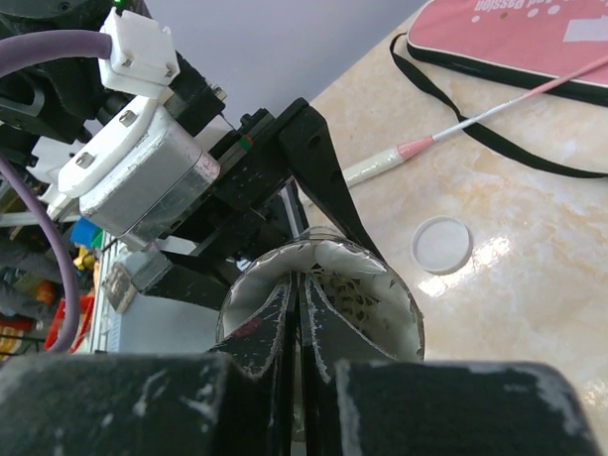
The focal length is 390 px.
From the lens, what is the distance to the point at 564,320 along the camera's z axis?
1.086 feet

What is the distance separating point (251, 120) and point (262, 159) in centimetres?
1.9

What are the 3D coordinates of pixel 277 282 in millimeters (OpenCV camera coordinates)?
(-9, 18, 133)

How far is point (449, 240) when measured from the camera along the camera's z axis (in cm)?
42.8

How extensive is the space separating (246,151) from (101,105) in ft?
0.29

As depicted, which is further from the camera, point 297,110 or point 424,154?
point 424,154

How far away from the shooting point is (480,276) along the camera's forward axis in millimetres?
391

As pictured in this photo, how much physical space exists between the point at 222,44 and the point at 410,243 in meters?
0.46

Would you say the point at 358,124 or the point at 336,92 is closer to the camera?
the point at 358,124

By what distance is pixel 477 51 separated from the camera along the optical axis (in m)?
0.48

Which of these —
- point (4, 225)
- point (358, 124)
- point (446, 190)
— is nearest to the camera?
point (446, 190)

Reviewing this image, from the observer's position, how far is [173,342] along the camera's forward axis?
662 mm

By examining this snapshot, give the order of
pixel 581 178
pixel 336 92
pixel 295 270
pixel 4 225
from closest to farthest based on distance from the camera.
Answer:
pixel 295 270 → pixel 581 178 → pixel 336 92 → pixel 4 225

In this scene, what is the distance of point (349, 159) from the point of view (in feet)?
1.90

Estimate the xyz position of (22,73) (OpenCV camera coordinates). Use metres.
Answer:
(-0.152, -0.083, 0.210)

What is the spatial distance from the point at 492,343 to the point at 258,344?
0.35 metres

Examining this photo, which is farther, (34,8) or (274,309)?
(34,8)

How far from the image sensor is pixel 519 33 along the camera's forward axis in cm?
45.4

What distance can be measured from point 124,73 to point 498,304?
14.65 inches

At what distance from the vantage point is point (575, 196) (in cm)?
36.4

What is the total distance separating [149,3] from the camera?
57.4cm

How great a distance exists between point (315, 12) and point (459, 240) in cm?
45.7

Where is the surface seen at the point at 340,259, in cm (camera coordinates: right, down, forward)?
(1.2, 1.0, 12.6)
